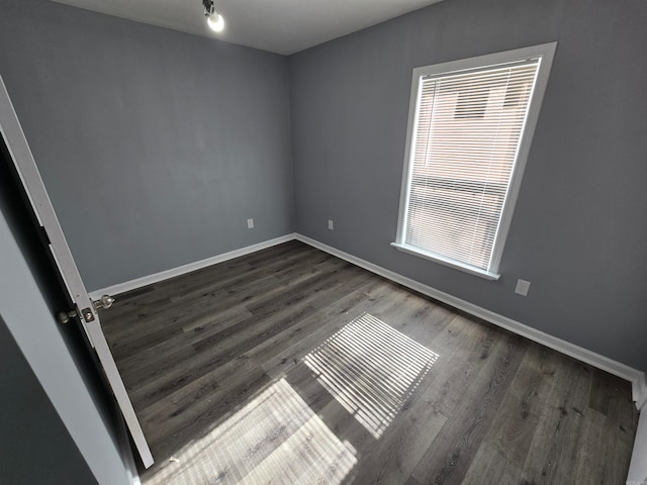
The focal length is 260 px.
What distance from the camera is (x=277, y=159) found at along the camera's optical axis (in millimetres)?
3480

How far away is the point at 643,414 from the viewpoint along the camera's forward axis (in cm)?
141

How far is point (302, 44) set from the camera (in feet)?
9.27

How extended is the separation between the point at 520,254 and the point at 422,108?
1.40 metres

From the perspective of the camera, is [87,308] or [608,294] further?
[608,294]

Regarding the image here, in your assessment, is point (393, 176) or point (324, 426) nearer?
point (324, 426)

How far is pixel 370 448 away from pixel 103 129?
307 cm

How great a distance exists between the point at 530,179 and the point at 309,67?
252cm

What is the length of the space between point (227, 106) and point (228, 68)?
38 centimetres

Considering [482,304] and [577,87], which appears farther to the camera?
[482,304]

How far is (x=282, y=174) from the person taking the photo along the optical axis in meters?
3.60

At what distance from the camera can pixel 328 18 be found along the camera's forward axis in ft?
7.21

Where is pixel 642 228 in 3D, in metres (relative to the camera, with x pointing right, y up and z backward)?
(1.83, 0.08, -1.50)

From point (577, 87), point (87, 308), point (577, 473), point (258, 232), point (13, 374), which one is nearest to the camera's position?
point (13, 374)

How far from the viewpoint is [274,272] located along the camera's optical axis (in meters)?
3.04

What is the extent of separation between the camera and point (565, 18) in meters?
1.51

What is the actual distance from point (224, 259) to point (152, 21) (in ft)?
7.75

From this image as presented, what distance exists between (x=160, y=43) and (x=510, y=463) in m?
3.86

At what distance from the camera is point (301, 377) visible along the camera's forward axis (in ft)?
5.62

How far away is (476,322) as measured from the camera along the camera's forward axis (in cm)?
220

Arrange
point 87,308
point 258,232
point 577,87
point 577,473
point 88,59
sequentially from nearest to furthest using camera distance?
1. point 87,308
2. point 577,473
3. point 577,87
4. point 88,59
5. point 258,232

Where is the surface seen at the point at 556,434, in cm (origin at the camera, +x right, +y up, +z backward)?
(123, -101, -138)

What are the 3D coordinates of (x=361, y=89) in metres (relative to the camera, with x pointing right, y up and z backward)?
(0.37, 1.51, -2.59)
